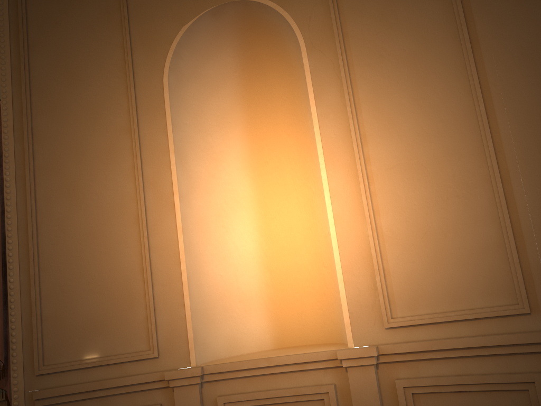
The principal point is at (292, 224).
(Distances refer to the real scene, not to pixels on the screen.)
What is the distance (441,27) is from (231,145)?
1573 mm

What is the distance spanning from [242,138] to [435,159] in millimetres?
1469

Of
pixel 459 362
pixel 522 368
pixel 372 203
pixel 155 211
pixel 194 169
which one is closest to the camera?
pixel 522 368

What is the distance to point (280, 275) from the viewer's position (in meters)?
3.19

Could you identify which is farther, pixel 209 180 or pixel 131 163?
pixel 209 180

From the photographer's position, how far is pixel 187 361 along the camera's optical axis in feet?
9.01

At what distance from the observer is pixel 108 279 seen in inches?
112

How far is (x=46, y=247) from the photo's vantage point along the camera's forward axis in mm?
2837

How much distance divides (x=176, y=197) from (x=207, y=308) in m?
0.72

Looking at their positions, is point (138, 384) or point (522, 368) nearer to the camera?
point (522, 368)

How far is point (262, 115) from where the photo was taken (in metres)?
3.38

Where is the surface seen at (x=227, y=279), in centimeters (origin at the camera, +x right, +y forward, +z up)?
(-43, 312, -37)

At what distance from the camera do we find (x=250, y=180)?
10.9 feet

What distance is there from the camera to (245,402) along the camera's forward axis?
2653mm

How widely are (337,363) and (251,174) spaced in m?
1.46

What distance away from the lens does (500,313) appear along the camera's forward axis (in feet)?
7.21

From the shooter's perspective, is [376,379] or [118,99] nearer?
[376,379]

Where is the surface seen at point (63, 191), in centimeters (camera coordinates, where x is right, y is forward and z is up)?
(-142, 291, 21)

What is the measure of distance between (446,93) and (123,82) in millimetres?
2019

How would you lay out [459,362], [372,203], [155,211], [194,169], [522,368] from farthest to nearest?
[194,169] > [155,211] > [372,203] > [459,362] > [522,368]

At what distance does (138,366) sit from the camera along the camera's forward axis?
275 cm

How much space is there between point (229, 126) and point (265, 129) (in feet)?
0.86

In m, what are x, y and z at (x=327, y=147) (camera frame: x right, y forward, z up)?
(0.20, 2.72, 0.45)
